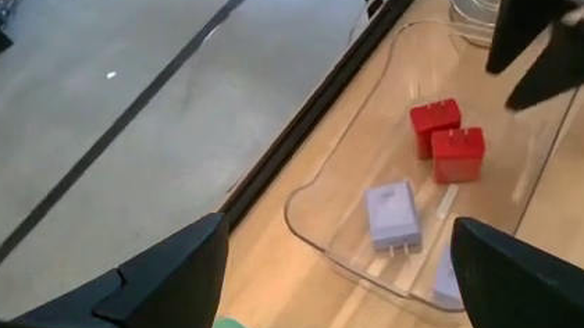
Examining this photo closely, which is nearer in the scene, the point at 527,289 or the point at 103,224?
the point at 527,289

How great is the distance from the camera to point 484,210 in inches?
17.10

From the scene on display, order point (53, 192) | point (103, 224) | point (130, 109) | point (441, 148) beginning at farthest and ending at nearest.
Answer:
1. point (130, 109)
2. point (53, 192)
3. point (103, 224)
4. point (441, 148)

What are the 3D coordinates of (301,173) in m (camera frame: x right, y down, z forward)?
(0.010, 0.010, 0.512)

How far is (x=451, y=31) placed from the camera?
0.560m

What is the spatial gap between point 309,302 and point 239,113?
1.355 metres

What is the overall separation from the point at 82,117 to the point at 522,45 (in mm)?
1966

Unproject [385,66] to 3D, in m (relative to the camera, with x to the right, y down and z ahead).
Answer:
(0.117, -0.122, 0.559)

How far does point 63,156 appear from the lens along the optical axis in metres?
1.871

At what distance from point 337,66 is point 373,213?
21.4 centimetres

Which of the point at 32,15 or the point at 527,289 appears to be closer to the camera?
the point at 527,289

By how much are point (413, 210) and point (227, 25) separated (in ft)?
5.846

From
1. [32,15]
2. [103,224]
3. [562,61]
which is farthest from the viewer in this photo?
[32,15]

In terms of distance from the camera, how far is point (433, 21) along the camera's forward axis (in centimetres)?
57.5

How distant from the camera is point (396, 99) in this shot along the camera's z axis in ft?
1.737

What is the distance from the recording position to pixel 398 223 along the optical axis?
418 millimetres

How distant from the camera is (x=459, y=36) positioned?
1.812 ft

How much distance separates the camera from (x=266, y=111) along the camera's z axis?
170.1 centimetres

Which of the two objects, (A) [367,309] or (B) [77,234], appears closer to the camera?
(A) [367,309]

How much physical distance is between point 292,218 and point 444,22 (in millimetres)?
318

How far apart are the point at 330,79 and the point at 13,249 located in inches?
64.22

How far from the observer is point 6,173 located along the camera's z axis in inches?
75.39

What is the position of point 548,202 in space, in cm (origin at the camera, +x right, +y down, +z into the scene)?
(24.3, 3.6, 42.2)
